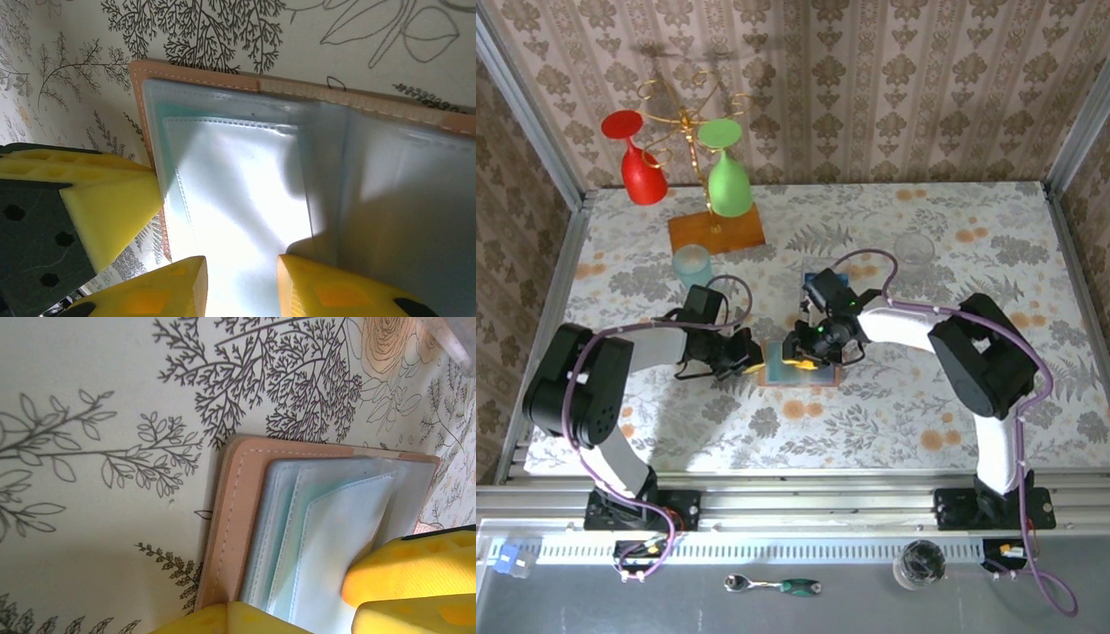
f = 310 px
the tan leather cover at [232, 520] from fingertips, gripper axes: right: 1 mm, up: 32 mm, forward: 3 mm
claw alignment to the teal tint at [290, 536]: right: 20 mm, up: 19 mm
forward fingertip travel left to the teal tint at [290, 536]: 15 mm
